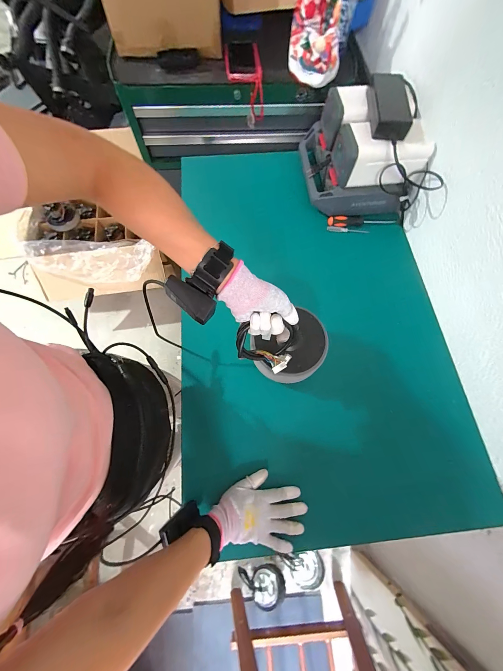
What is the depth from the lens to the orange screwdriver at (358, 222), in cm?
67.2
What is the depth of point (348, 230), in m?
0.67
